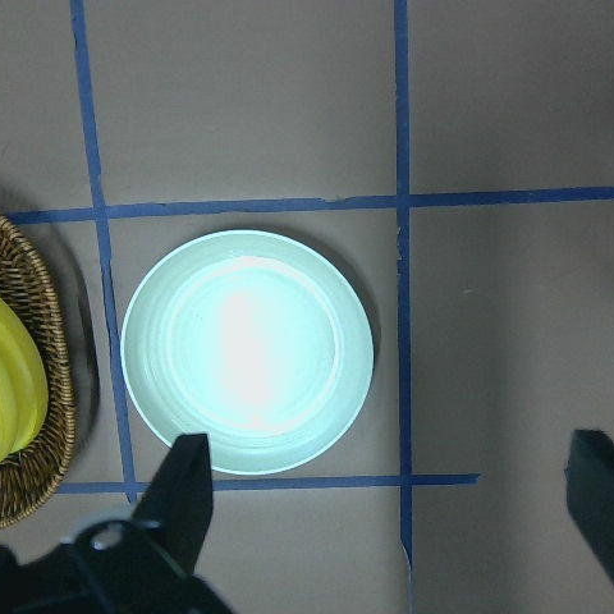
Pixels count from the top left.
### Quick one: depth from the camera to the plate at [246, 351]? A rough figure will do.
484 mm.

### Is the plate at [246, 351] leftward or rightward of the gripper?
Left.

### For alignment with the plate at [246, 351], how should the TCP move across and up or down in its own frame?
Left 99 mm and down 65 mm.

